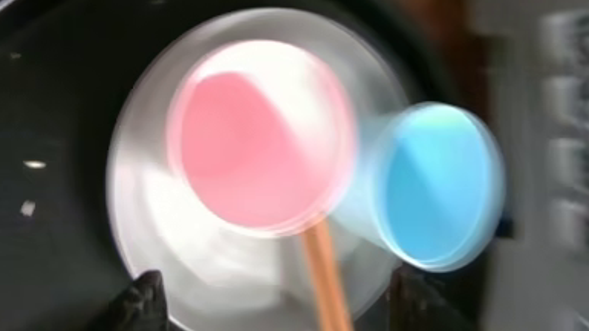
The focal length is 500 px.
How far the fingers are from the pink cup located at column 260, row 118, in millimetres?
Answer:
That's about 115 millimetres.
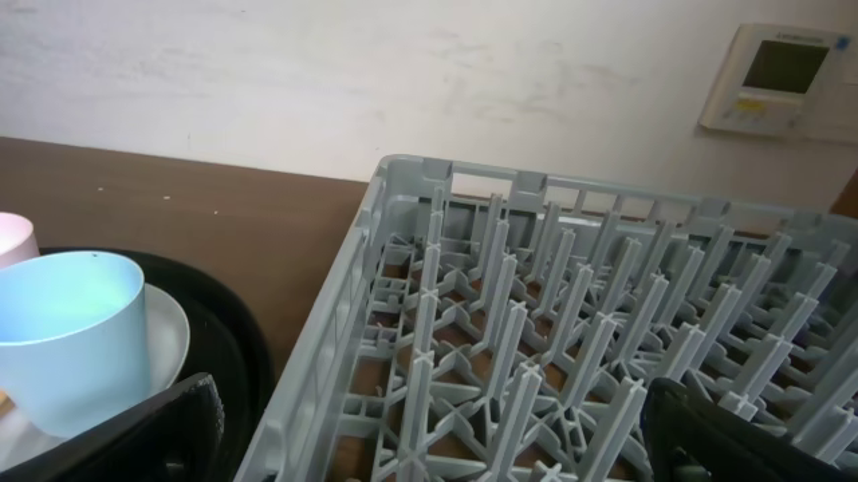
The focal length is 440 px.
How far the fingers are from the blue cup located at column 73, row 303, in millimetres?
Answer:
That's about 264 millimetres.
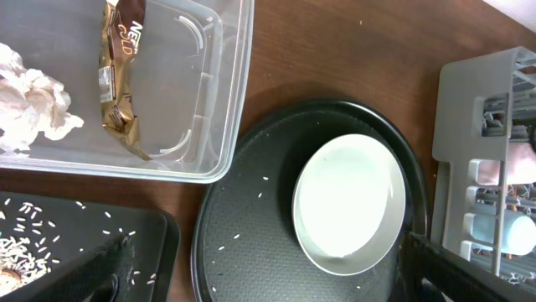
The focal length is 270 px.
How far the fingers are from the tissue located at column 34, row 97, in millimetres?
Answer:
That's about 225 millimetres.
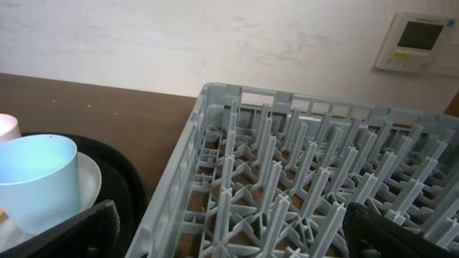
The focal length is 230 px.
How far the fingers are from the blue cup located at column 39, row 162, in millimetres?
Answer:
That's about 264 millimetres.
